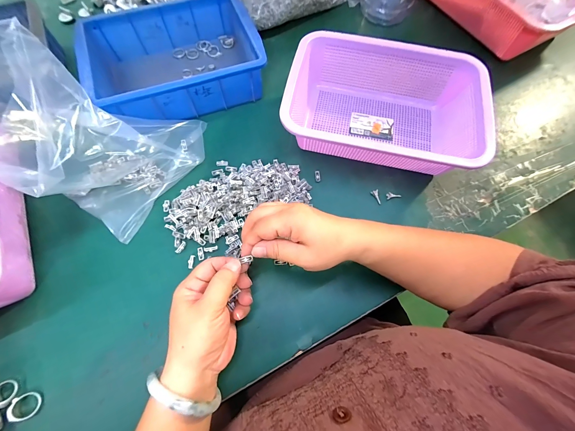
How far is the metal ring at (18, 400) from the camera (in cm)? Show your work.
Opposite edges: (5, 414), (42, 398)
Actual size ≈ 4.1 cm
Apparent size = √((42 - 5)² + (414 - 398)²) = 40 px
Focal length ≈ 250 px
Depth = focal length · actual size / apparent size = 250 · 4.1 / 40 = 25.6 cm
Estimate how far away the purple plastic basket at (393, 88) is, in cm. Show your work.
Opposite edges: (283, 91), (495, 127)
Actual size ≈ 31.2 cm
Apparent size = √((495 - 283)² + (127 - 91)²) = 215 px
Depth = focal length · actual size / apparent size = 250 · 31.2 / 215 = 36.3 cm
